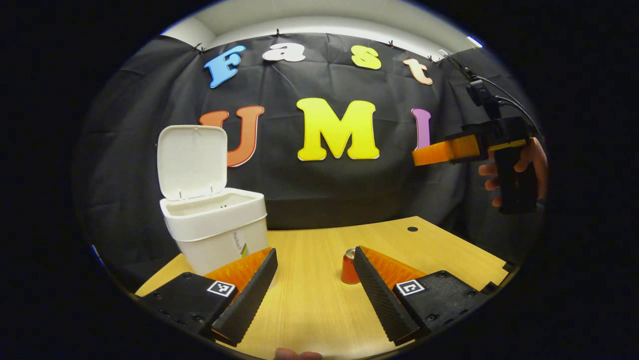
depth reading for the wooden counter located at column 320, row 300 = 12 inches
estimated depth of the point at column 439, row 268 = 12 inches
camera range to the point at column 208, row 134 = 13 inches
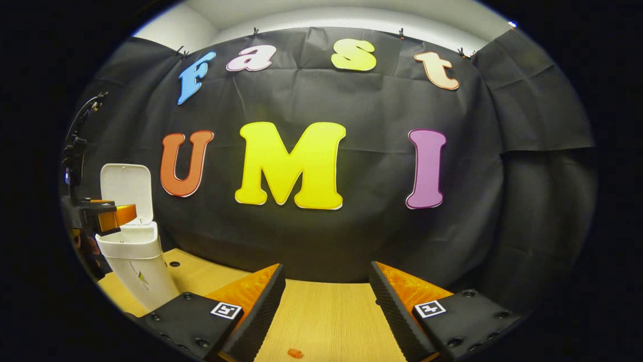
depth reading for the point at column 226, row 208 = 22 inches
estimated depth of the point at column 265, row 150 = 22 inches
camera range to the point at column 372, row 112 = 22 inches
